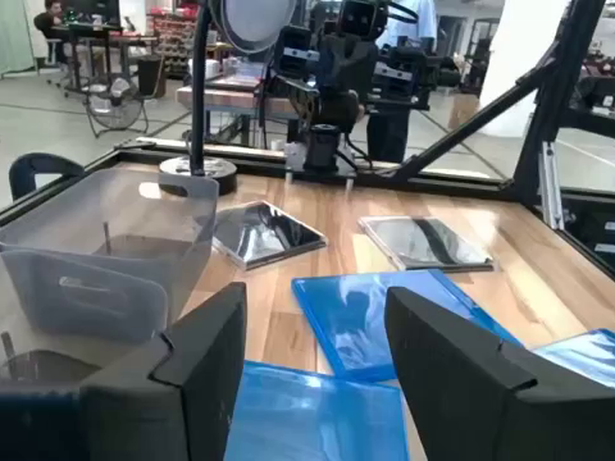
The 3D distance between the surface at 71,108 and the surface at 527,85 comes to 4.478m.
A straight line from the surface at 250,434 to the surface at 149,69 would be 4.653m long.
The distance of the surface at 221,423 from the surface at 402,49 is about 0.556m.
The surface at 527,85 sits 0.704m from the camera.
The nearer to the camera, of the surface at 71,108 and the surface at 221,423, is the surface at 221,423.
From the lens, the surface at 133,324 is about 0.330m away.
